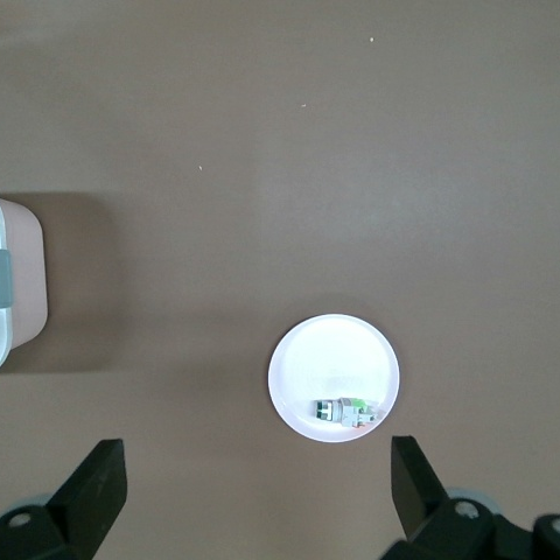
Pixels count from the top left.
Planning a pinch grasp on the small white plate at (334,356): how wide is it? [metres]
0.183 metres
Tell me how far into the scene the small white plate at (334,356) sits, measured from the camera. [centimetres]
64.2 centimetres
